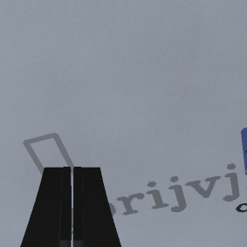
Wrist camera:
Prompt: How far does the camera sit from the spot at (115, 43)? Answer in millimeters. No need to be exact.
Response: 91

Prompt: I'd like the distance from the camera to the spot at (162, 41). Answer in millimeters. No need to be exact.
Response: 92

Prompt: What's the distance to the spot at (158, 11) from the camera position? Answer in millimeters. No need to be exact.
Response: 87

